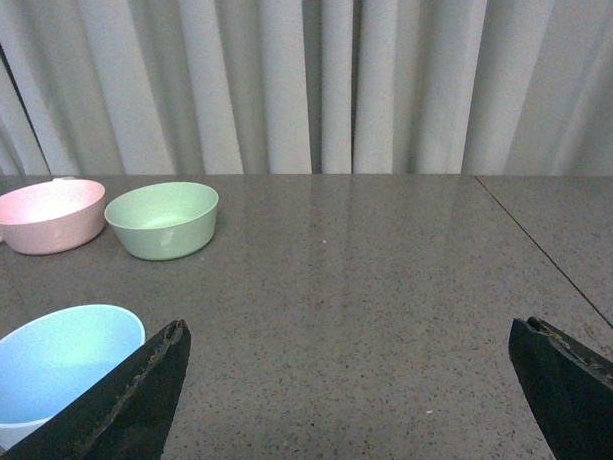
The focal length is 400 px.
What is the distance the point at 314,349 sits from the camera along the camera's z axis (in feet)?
1.00

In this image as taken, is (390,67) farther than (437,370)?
Yes

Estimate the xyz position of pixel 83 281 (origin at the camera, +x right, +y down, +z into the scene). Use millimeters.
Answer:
(-218, 50, 386)

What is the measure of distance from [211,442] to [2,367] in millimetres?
121

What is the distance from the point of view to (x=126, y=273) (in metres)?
0.40

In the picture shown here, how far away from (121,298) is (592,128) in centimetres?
71.4

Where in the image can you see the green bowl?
[163,220]

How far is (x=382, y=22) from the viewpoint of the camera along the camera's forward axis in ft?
1.72

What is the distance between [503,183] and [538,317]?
31.5 centimetres

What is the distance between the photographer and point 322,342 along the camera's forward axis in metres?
0.31

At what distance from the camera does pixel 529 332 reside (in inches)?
3.63

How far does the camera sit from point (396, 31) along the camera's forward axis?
0.54 m

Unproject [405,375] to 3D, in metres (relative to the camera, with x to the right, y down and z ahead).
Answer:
(0.071, 0.104, 0.281)

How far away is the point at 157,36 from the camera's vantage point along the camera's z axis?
1.868 feet

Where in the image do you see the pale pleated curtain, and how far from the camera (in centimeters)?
(306, 84), 58.8 centimeters

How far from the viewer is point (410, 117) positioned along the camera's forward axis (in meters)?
0.62

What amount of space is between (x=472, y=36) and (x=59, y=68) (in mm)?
584

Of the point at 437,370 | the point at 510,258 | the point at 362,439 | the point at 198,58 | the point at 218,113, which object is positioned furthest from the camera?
the point at 218,113

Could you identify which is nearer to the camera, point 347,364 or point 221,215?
point 347,364
